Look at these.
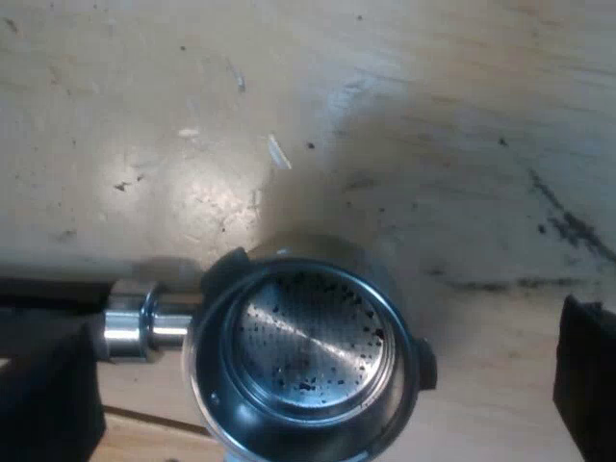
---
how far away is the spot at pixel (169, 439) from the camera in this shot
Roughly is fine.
0.20 m
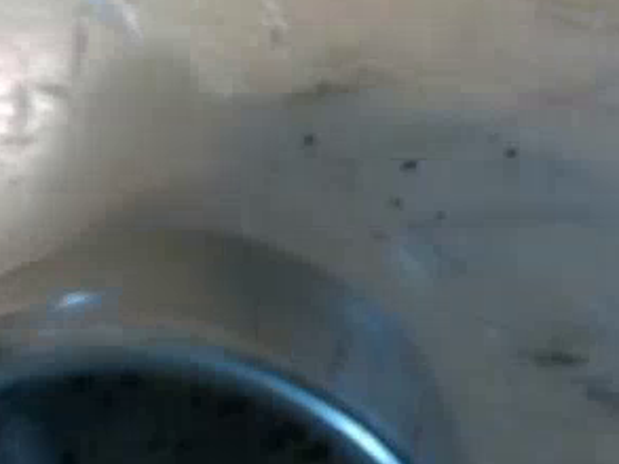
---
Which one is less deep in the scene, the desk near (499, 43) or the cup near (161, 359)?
The cup
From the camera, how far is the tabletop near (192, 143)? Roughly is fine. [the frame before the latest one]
0.18 m
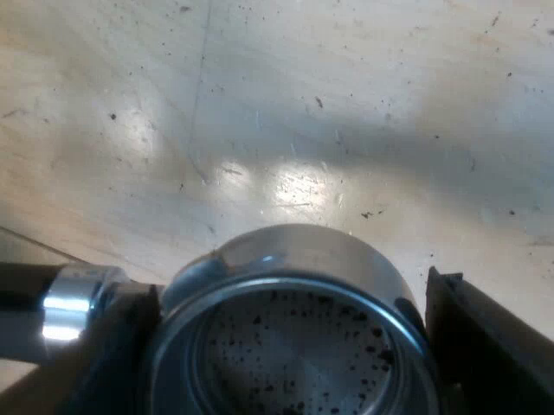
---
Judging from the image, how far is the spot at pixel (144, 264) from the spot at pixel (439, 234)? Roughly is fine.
0.16 m
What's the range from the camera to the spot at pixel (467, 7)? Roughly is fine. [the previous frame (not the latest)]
0.12 m
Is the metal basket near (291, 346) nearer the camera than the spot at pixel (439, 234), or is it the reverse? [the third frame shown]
The metal basket near (291, 346)
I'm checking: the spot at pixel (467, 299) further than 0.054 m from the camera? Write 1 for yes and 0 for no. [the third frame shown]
1
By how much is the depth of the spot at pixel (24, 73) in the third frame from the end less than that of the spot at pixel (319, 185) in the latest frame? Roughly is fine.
0.07 m
